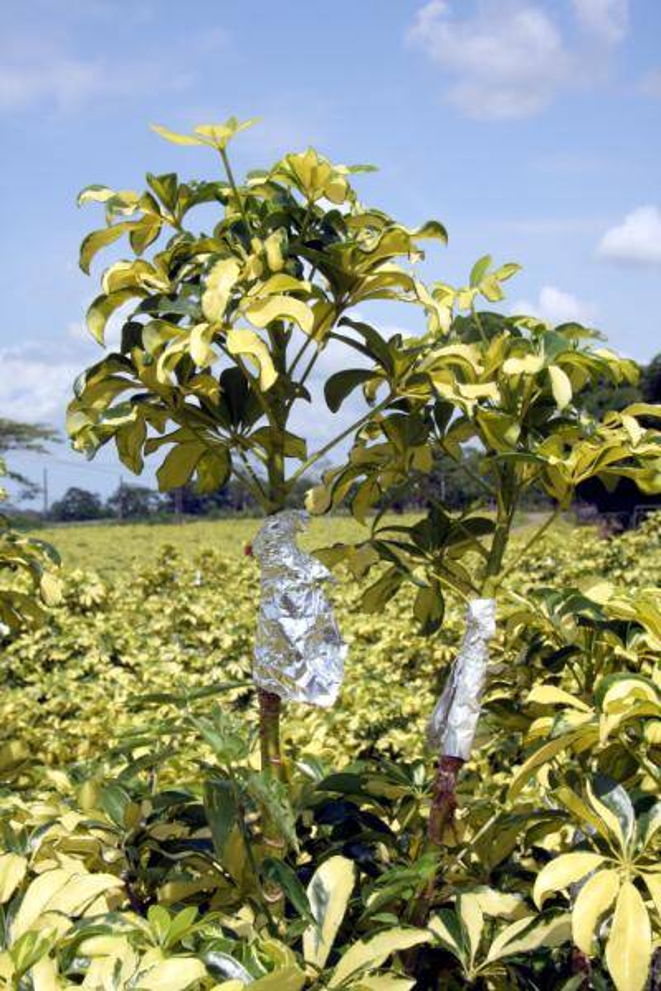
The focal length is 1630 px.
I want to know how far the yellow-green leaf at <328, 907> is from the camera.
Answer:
115.8 centimetres
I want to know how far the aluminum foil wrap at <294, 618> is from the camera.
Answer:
121.8 centimetres
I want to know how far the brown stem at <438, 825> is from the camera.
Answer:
122.8 centimetres
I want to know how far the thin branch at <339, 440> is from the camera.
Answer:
124.3 centimetres
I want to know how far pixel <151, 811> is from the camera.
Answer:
131.5 centimetres
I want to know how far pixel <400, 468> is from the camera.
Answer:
130.0 centimetres
